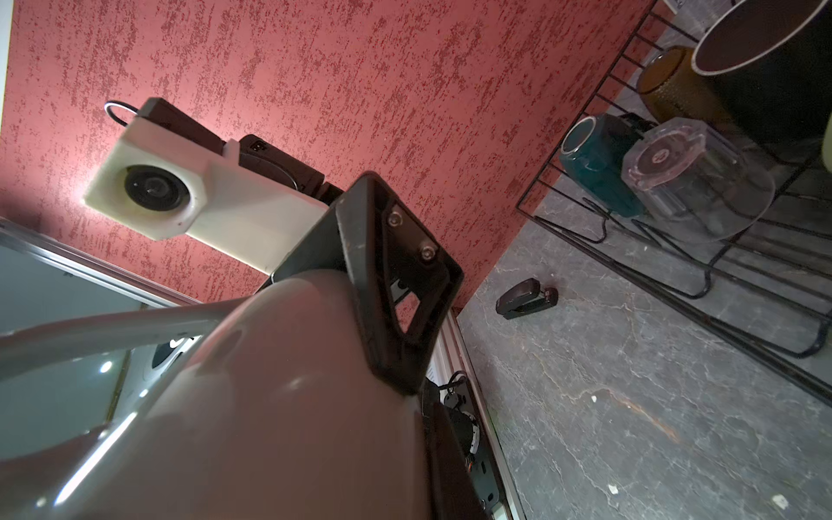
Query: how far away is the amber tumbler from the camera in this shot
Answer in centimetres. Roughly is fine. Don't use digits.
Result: thirty-one centimetres
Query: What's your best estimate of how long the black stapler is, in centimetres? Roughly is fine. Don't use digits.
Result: ten centimetres
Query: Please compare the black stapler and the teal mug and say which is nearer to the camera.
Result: the teal mug
